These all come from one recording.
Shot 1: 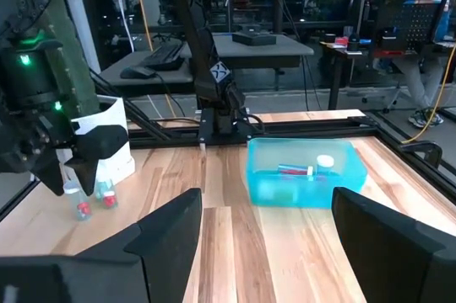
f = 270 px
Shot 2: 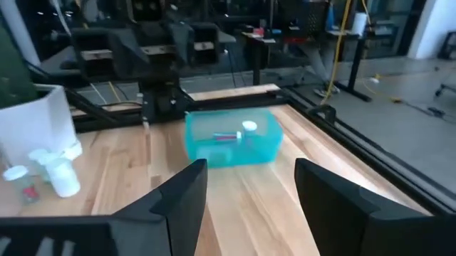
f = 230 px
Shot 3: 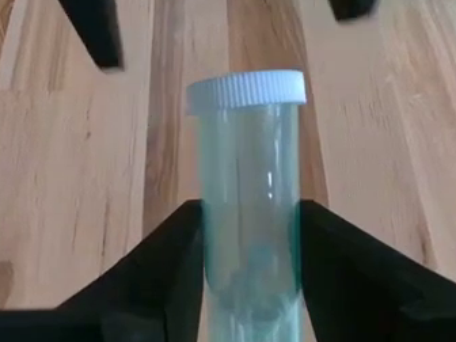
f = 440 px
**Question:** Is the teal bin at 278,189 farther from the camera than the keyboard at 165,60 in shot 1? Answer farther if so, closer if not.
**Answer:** closer

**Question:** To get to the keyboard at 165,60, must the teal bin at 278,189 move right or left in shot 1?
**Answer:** left

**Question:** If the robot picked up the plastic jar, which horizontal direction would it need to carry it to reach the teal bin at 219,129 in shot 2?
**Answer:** right

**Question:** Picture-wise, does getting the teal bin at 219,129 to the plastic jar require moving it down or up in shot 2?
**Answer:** down

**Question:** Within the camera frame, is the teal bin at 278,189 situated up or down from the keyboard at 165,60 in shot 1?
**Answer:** down

